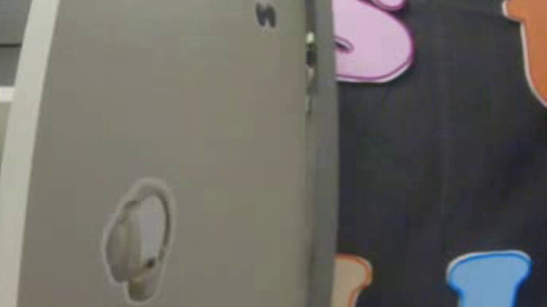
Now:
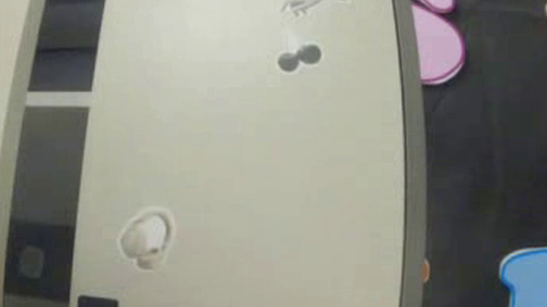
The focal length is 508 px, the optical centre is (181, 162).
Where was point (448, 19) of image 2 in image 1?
[397, 17]
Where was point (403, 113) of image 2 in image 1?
[311, 108]
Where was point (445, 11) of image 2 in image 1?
[394, 9]
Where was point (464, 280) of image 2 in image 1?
[408, 285]
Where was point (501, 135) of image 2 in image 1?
[451, 135]
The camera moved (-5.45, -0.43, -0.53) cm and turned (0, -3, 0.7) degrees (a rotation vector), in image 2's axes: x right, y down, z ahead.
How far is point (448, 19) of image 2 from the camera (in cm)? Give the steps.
Same point in image 1: (397, 17)
Lens distortion: too large to triangulate
Depth by eye ≈ 73.6 cm
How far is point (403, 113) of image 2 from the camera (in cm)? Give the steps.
Same point in image 1: (311, 108)
Lens distortion: too large to triangulate
Depth by eye ≈ 37.1 cm
